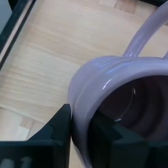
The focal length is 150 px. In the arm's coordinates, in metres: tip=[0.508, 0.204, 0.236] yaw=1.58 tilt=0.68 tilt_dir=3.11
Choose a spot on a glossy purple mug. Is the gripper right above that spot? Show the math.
Glossy purple mug: pixel (136, 111)
Going straight down, the gripper lands at: (76, 110)
Error right in the image ~ 0.062 m
Error up in the image ~ 0.005 m
Image right, in the arm's axes = (cos(yaw), sin(yaw)) = (cos(1.58), sin(1.58)) = (-0.009, 1.000)
Image up, in the arm's axes = (-sin(yaw), cos(yaw)) = (-1.000, -0.009)
Move = error right * image right + error up * image up = 0.062 * (-0.009, 1.000) + 0.005 * (-1.000, -0.009) = (-0.006, 0.062) m
New position = tip + move = (0.508, 0.204) + (-0.006, 0.062) = (0.502, 0.266) m
Distance to move = sqrt((-0.006)**2 + 0.062**2) = 0.062 m
Lined up (within 0.02 m)? 0.062 >= 0.02, so no
